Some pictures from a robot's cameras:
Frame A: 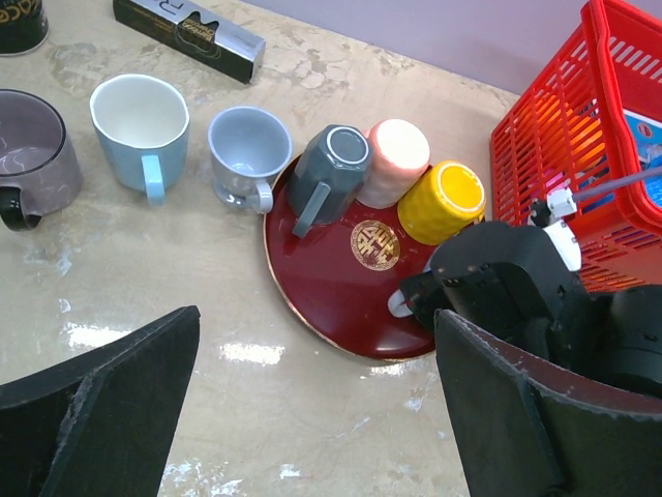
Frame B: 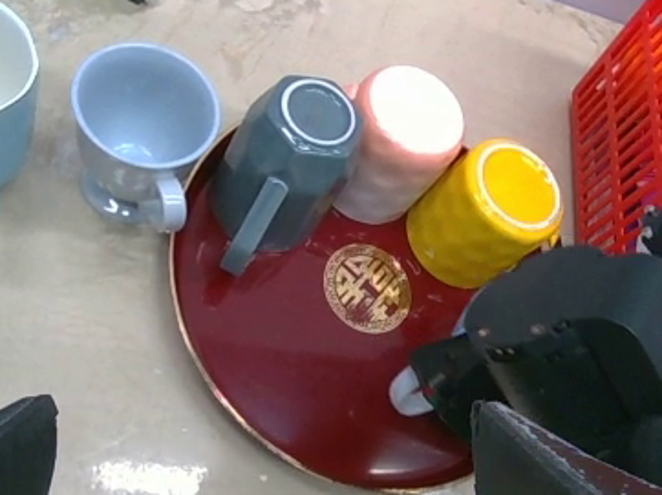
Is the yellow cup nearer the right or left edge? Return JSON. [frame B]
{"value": "right"}
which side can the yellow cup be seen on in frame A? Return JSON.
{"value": "right"}
